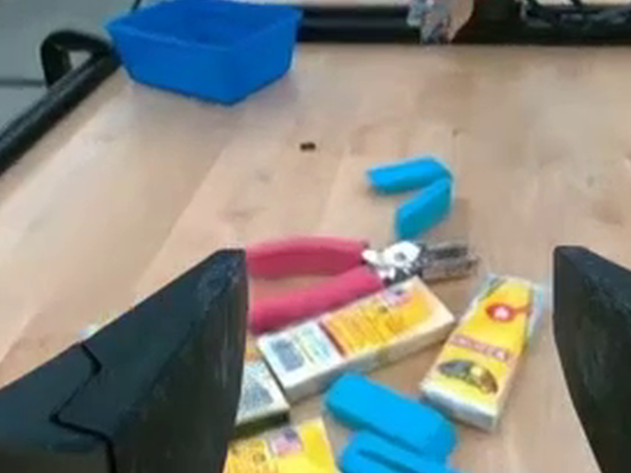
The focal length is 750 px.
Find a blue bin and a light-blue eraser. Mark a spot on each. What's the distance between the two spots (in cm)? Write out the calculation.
Blue bin: at (230, 61), depth: about 60.8 cm
Light-blue eraser: at (370, 409), depth: about 32.0 cm
Gap in the image plane: about 20.3 cm
Depth gap = 60.8 - 32.0 = 28.8 cm
Straight-line distance = sqrt(gap in the image plane^2 + depth gap^2) = sqrt(20.3^2 + 28.8^2) = 35.2 cm
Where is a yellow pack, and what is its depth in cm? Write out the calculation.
Pixel: (467, 381)
Edge pixels: (452, 334), (518, 361)
Apparent size = sqrt((518 - 452)^2 + (361 - 334)^2) = 71 px
Real size: about 3.2 cm
Depth = focal length * real size / apparent size = 750 * 3.2 / 71 = 33.8 cm
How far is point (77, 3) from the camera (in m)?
3.777
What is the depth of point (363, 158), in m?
0.542
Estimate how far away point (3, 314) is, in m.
0.411
